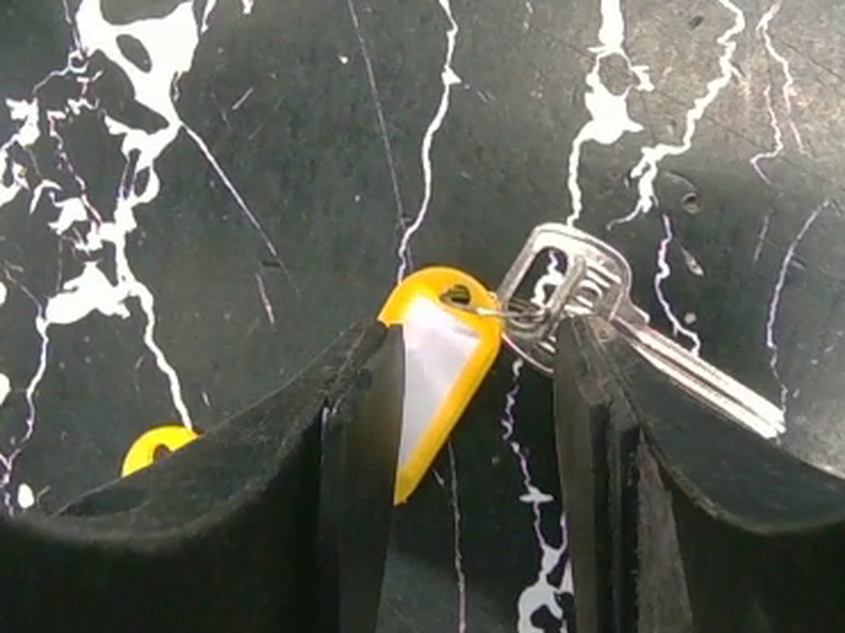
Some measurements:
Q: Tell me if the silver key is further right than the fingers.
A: yes
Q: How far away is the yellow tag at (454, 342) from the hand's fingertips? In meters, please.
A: 0.009
